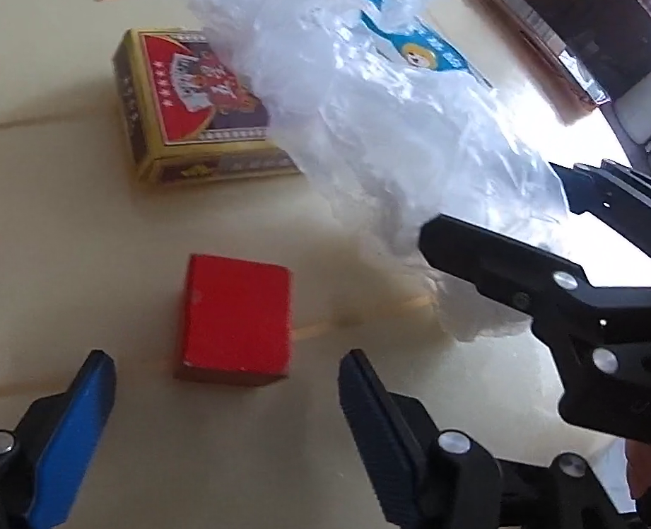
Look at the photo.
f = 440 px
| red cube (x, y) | (235, 328) |
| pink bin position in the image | not in frame |
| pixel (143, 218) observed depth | 0.137 m |
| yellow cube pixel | not in view |
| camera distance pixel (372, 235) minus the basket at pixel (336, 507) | can't see any basket |
